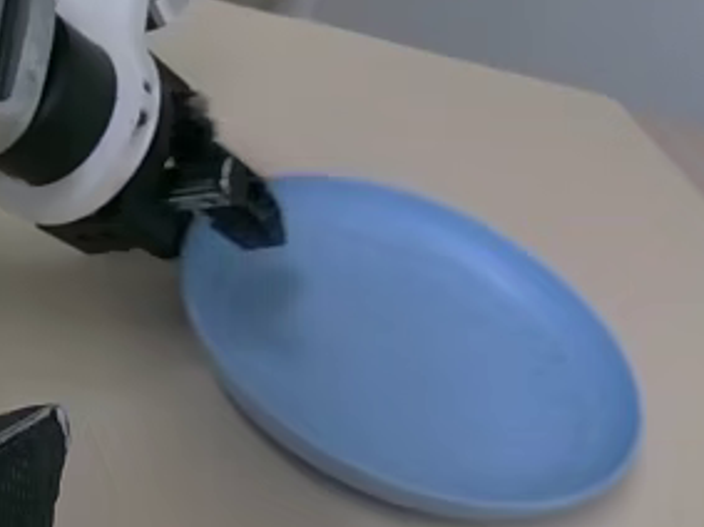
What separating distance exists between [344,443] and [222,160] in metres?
0.102

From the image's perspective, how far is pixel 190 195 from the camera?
12.33 inches

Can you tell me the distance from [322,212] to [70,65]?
0.602ft

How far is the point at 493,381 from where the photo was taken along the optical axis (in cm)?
39.4

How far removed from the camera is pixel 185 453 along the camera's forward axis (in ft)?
1.014

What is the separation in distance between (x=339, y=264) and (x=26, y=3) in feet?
0.665

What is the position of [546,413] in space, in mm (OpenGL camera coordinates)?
(76, -60, -387)

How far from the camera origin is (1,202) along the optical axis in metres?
0.294

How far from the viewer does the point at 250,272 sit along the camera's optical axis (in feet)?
1.277

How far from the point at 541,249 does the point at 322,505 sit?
0.247 metres

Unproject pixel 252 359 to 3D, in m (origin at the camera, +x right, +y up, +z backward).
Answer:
(-0.035, -0.034, -0.348)

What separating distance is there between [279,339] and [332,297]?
0.148 feet

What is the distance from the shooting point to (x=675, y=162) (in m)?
0.688

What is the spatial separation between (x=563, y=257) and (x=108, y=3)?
0.297 metres

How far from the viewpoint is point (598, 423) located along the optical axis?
15.12 inches

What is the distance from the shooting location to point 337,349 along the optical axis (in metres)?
0.374

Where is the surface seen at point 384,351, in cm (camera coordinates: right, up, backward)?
(1.3, -3.5, -38.4)

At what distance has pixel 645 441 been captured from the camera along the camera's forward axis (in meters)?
0.407
